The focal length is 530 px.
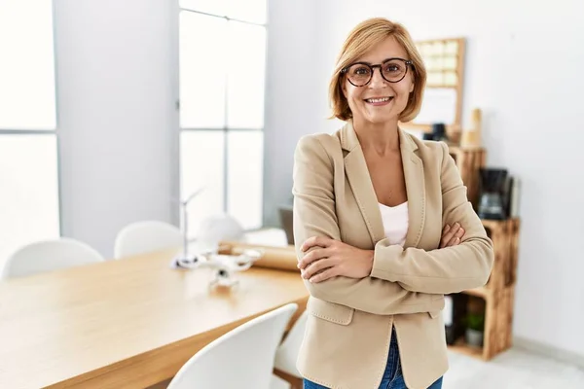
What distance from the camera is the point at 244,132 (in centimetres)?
419

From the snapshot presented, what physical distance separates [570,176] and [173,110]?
99.6 inches

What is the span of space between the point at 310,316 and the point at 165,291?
0.98 m

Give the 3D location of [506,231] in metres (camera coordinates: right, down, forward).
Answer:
(1.31, 0.23, 3.23)

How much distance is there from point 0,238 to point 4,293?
1.16 m

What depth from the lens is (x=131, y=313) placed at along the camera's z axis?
1.80 metres

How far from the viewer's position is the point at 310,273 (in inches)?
48.8

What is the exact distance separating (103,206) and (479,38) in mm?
2613

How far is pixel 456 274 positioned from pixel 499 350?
2.45m

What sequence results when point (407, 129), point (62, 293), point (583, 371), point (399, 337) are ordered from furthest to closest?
point (407, 129), point (583, 371), point (62, 293), point (399, 337)

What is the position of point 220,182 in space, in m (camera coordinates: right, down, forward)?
(-0.55, -0.09, 4.07)

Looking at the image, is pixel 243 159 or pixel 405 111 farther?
pixel 243 159

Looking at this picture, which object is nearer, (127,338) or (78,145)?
(127,338)

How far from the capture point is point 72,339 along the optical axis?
1.58m

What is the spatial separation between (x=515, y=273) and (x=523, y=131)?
0.90 meters

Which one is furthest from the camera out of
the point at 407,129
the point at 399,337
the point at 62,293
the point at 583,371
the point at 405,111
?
the point at 407,129

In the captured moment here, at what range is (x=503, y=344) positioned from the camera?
11.1ft

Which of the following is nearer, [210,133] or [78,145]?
[78,145]

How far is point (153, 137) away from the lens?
3525 mm

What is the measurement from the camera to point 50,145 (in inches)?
122

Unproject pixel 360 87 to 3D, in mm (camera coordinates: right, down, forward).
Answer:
(164, -257, 1268)

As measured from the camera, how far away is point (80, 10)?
10.0 feet

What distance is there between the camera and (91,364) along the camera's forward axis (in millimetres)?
1422
